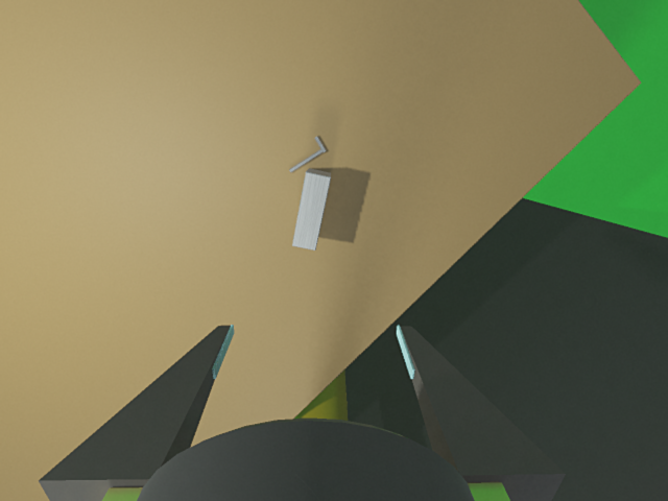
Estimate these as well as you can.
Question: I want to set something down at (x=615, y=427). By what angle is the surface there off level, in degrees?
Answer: 90

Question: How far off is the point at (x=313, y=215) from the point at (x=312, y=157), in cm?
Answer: 7.0

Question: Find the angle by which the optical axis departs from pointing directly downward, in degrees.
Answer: 19

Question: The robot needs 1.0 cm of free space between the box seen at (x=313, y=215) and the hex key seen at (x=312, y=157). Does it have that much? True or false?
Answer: false

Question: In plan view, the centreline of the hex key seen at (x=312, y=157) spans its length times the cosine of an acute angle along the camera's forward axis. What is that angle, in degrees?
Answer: 60

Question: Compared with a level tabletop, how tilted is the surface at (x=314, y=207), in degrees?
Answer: 0

